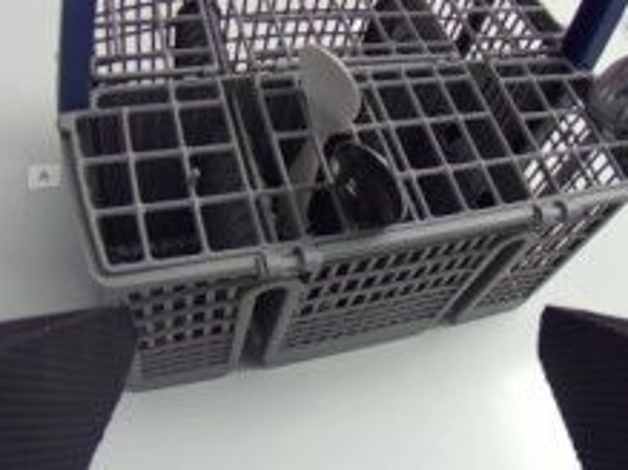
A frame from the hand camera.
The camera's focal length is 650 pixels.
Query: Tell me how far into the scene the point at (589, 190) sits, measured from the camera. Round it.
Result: approx. 9 inches
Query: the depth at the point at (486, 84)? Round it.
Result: approx. 10 inches
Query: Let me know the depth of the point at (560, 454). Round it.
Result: approx. 12 inches
